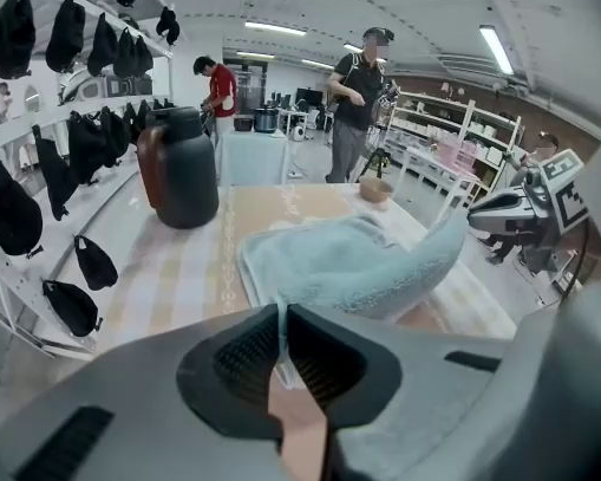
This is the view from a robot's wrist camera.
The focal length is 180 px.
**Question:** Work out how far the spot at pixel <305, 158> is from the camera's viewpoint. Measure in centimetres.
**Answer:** 322.0 cm

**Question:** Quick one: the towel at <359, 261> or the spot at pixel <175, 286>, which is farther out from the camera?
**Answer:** the towel at <359, 261>

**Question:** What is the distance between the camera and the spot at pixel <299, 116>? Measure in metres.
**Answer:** 4.454 m

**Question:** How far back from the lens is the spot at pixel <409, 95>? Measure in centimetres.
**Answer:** 321.8 cm

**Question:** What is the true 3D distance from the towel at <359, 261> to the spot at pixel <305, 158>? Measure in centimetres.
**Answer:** 332.5 cm

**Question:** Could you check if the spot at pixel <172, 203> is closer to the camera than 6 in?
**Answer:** no

